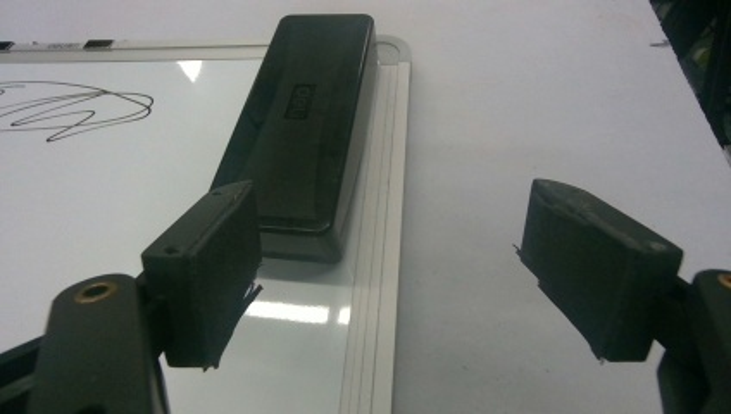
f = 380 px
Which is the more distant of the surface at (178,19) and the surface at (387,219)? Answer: The surface at (178,19)
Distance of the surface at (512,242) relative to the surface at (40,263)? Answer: 0.208m
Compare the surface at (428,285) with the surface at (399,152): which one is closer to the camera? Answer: The surface at (428,285)
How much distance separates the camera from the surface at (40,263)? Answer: 0.166m
